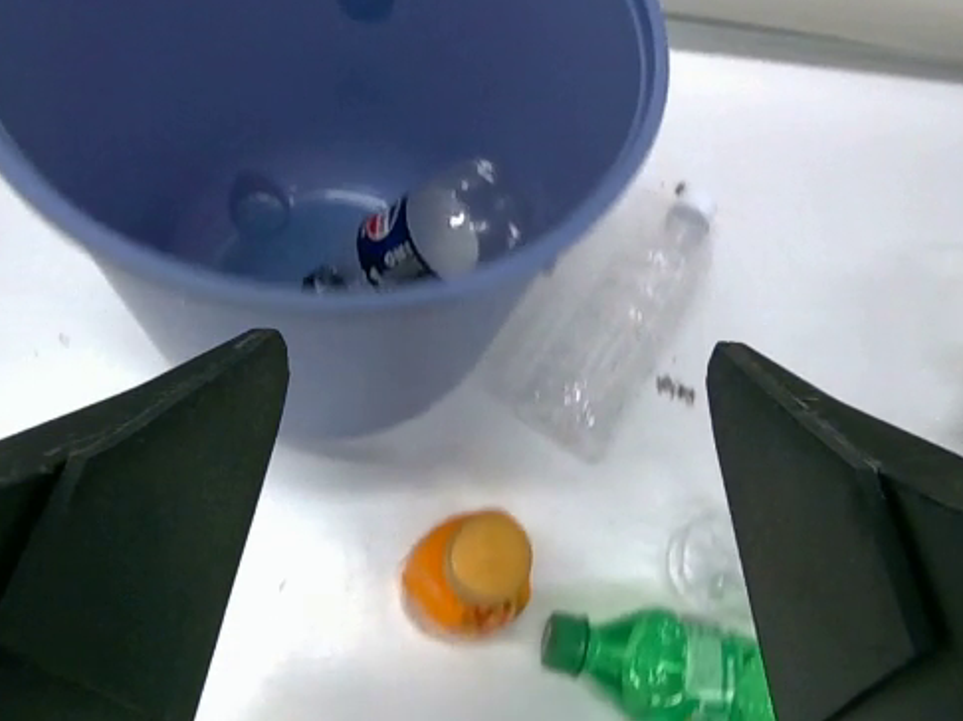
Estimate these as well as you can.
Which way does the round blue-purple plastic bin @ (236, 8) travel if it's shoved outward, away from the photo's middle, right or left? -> left
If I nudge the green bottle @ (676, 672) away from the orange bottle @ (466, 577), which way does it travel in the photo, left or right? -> right
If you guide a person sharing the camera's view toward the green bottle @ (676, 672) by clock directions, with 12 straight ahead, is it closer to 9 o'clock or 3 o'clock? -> 3 o'clock
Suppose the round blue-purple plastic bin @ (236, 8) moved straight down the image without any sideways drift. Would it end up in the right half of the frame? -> no
